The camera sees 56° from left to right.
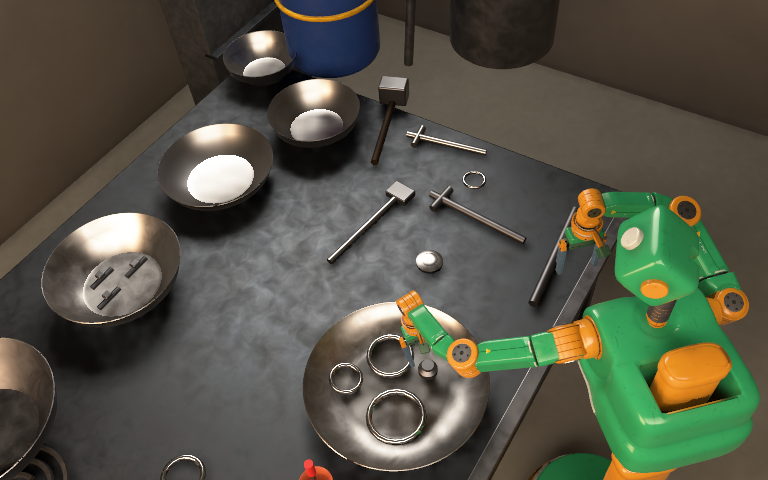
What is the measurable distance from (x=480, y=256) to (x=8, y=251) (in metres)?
2.316

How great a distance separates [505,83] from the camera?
3.828m

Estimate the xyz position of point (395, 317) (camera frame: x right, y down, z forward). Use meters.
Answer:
(0.032, 0.215, 2.005)

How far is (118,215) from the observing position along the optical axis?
222.0 cm

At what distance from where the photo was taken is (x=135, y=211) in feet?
7.732

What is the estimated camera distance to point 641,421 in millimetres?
1379

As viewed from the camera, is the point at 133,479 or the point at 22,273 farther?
the point at 22,273

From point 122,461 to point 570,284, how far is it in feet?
4.242

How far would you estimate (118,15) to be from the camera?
340.7cm

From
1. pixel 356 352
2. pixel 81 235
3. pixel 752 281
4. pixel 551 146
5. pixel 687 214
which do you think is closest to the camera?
pixel 687 214

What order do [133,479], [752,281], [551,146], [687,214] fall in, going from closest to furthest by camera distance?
[687,214], [133,479], [752,281], [551,146]

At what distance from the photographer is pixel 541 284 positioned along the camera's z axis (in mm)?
2046

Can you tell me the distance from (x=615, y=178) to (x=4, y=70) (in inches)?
106.71

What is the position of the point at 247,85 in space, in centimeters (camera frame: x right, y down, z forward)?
(-51.4, -58.1, 272.3)

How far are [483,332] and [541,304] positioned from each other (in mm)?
190

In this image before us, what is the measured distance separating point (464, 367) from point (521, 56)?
4.810 ft

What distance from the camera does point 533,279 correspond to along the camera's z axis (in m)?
2.092

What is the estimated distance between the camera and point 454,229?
2.227 m

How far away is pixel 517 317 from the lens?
6.614ft

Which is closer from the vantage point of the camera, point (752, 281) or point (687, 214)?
point (687, 214)

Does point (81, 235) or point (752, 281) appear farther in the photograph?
point (752, 281)

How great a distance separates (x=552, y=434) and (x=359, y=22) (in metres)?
1.630

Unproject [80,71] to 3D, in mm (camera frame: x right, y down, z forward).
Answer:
(-1402, -779, 3345)
